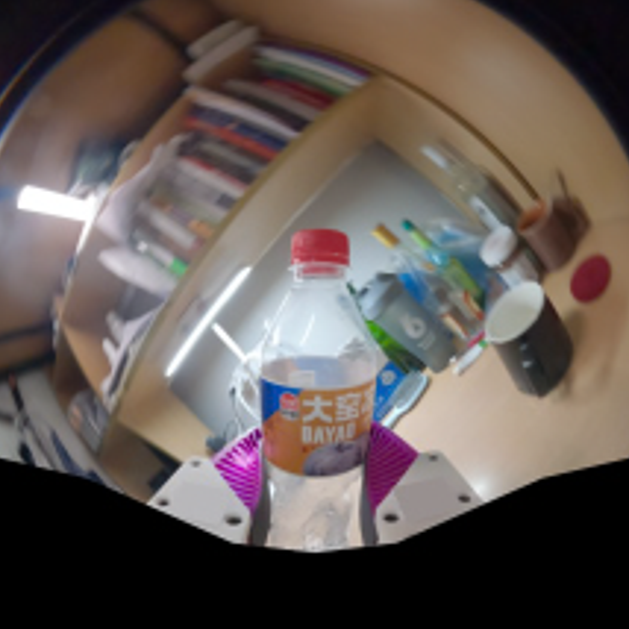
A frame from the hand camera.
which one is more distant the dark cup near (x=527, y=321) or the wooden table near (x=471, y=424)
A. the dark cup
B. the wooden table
B
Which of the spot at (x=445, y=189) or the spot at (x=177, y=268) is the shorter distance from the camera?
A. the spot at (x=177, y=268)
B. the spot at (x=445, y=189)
A
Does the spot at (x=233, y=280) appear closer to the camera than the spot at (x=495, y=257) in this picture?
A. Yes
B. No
B
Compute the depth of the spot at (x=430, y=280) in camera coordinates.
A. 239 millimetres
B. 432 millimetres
B
